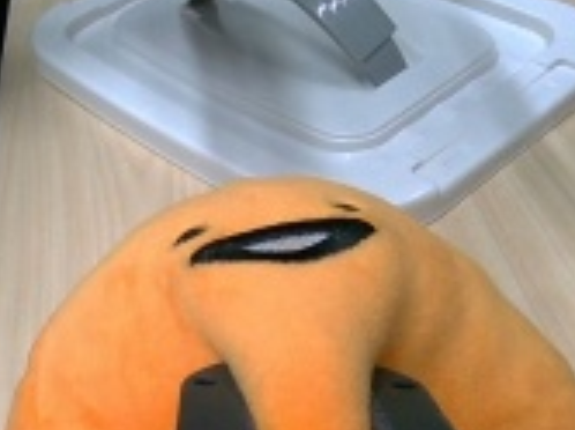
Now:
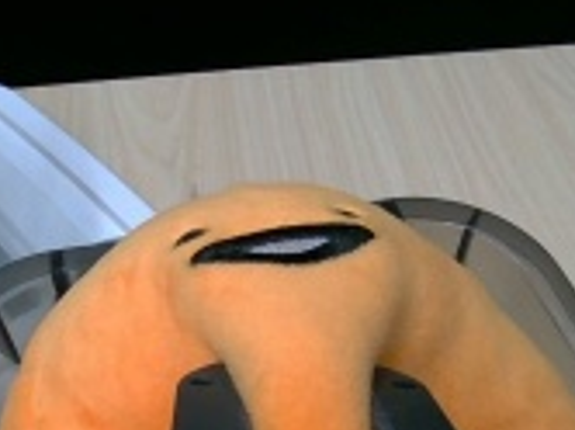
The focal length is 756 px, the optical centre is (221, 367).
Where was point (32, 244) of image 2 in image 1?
hidden
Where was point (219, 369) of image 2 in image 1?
moved
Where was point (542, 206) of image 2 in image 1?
out of view
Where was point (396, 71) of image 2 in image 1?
out of view
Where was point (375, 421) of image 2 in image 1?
on the gripper
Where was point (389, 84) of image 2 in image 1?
out of view
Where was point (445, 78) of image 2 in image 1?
out of view
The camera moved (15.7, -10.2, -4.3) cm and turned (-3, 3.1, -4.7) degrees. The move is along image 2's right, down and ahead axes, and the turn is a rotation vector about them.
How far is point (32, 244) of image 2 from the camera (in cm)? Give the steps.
Same point in image 1: hidden, so can't triangulate
Depth by eye ≈ 38.7 cm
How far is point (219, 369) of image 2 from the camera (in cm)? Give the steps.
Same point in image 1: it moved, so can't triangulate
Depth by eye ≈ 10.4 cm
